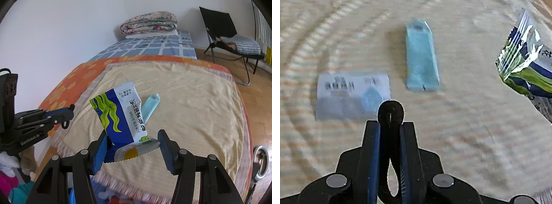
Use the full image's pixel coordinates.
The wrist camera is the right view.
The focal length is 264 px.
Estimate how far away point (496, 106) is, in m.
0.284
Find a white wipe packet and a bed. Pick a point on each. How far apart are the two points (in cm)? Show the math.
White wipe packet: at (354, 95), depth: about 26.6 cm
Bed: at (473, 152), depth: about 24.4 cm
Gap across the image: about 13.2 cm
Depth gap = 26.6 - 24.4 = 2.2 cm
Total distance = sqrt(gap across the image^2 + depth gap^2) = sqrt(13.2^2 + 2.2^2) = 13.4 cm
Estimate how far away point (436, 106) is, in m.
0.275
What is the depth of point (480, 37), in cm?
36.2
